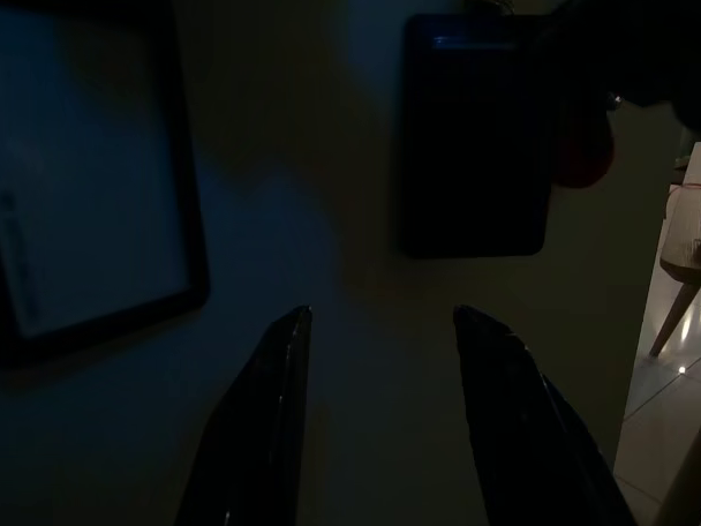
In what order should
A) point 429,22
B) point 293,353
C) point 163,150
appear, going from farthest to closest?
point 429,22 → point 163,150 → point 293,353

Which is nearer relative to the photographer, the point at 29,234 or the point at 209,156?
the point at 29,234

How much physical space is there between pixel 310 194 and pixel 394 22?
0.075 metres

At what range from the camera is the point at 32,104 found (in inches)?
4.59

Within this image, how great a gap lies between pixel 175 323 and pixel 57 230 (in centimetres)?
5.1

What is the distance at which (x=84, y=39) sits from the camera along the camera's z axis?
0.400 feet

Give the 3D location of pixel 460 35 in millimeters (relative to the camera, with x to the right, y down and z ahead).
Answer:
(45, -92, 193)

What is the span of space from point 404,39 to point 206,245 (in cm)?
11.3

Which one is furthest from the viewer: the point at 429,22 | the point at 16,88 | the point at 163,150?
the point at 429,22

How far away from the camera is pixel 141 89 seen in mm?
134

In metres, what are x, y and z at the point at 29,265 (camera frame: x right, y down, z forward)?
(-0.083, 0.001, 0.122)

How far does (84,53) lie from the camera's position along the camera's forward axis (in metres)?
0.122

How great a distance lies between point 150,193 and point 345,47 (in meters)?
0.089

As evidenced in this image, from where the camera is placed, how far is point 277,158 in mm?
170

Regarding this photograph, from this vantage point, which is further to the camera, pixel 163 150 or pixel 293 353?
pixel 163 150

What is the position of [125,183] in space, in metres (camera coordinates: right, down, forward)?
(-0.064, -0.023, 0.136)

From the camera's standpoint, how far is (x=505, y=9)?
0.205 m

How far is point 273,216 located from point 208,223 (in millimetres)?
25

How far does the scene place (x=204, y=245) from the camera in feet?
0.520

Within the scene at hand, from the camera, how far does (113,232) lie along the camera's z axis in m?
0.137

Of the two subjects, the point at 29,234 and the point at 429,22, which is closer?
the point at 29,234

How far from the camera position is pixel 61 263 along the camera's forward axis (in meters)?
0.128

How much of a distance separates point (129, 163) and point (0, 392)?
7.4 cm
